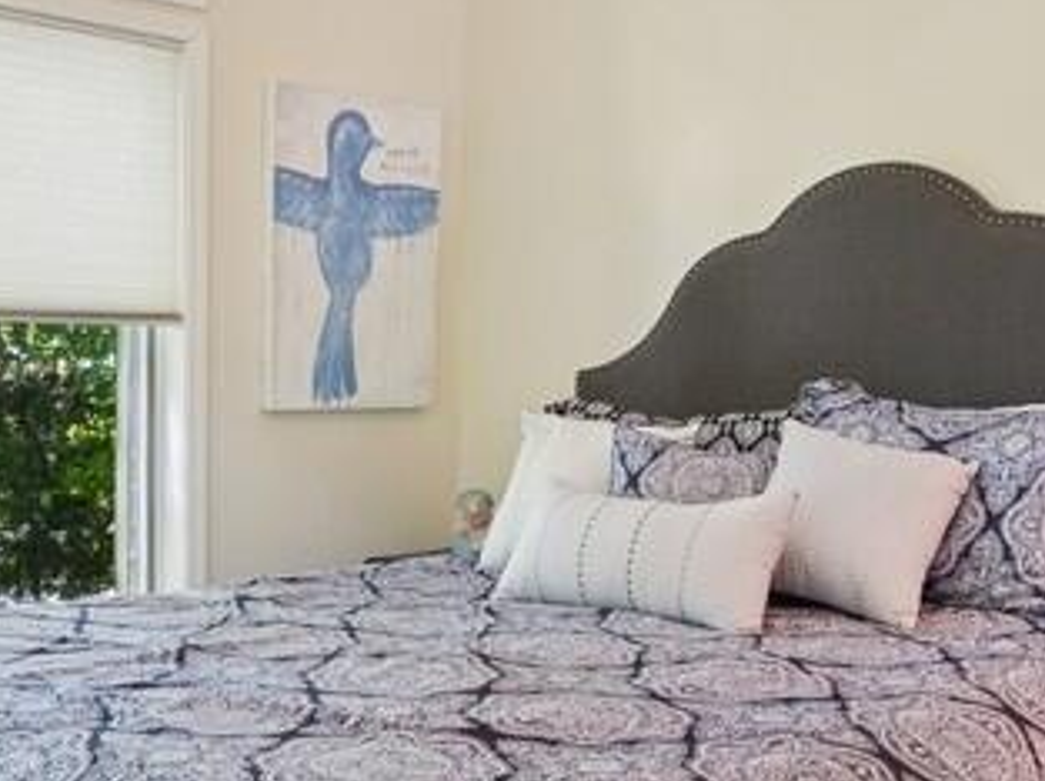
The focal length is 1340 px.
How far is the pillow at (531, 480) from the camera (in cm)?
266.0
